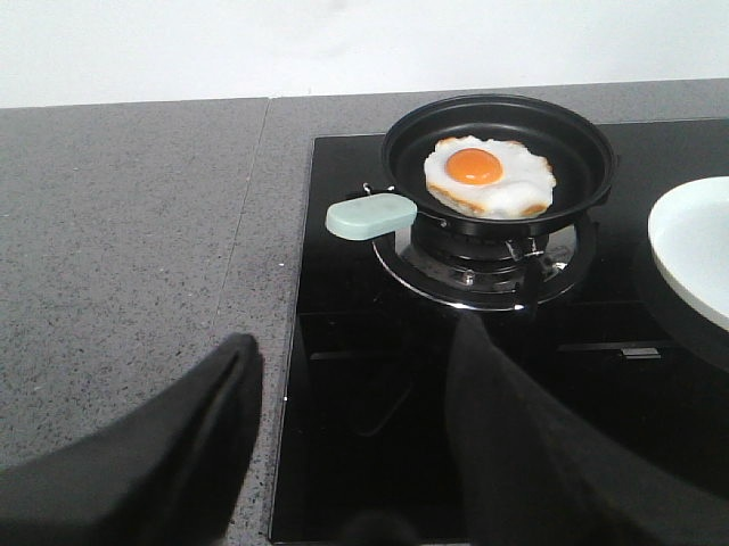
[request] Tell me the distance from the viewpoint to the surface at (237, 470). Give it in inches.
[reply] 4.0 inches
[request] Would you say the surface at (327, 96) sits under 10 inches away from the camera?
[reply] no
[request] Work out how far the surface at (442, 446) is from the camera's viewpoint. Give it in inches.
[reply] 12.9 inches
[request] Looking at this photo, what's the depth of the surface at (555, 317)? Give it in inches.
[reply] 15.4 inches
[request] The surface at (655, 457) — depth? Give it in inches.
[reply] 12.4 inches
